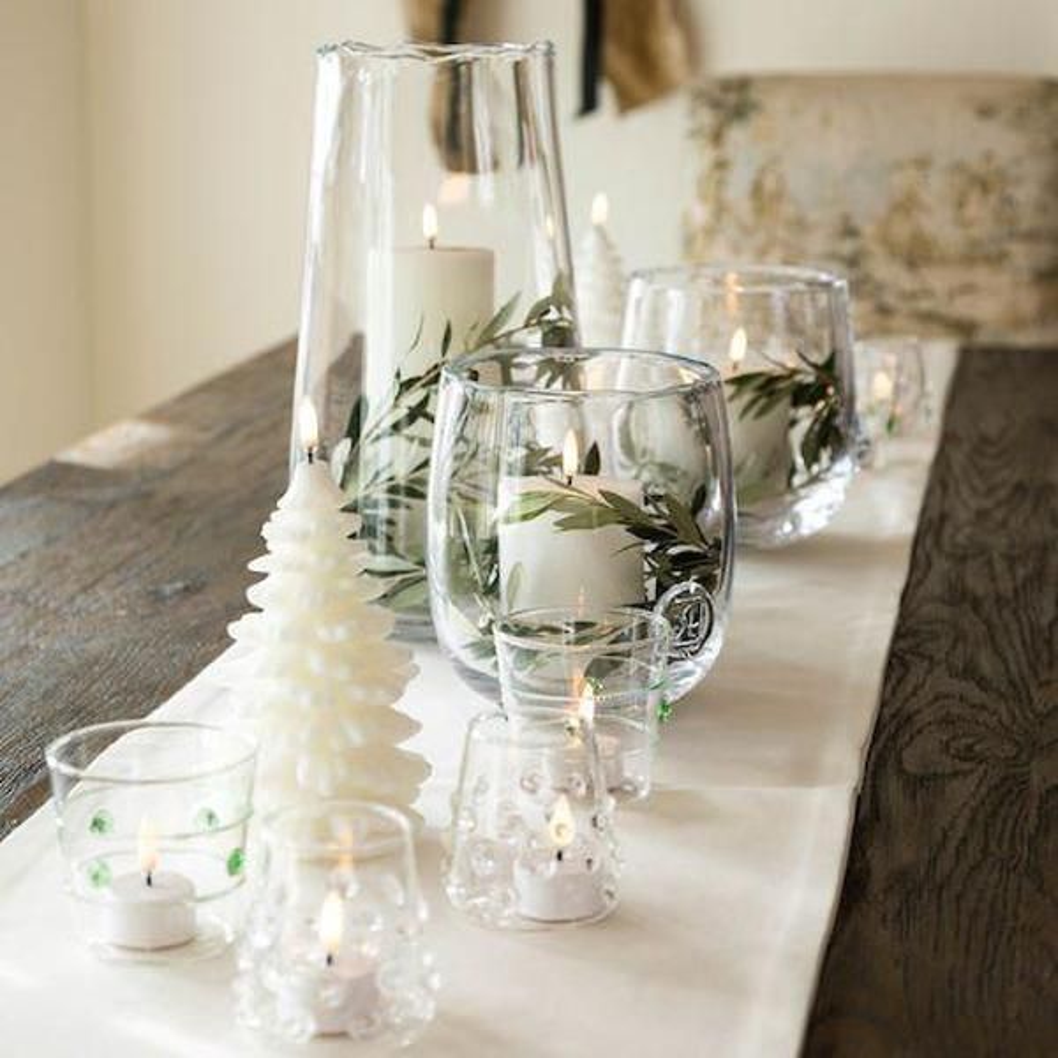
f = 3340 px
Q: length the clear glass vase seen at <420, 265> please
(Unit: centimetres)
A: Approx. 28.1 centimetres
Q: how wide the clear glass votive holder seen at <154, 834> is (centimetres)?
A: Approx. 7.2 centimetres
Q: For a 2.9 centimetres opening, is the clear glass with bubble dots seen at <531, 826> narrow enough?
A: No
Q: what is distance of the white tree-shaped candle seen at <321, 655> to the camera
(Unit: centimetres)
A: Approx. 138.9 centimetres
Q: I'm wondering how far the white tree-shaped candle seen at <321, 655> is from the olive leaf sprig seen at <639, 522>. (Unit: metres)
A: Approx. 0.170 metres
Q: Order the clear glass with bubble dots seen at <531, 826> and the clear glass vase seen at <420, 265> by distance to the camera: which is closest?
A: The clear glass with bubble dots
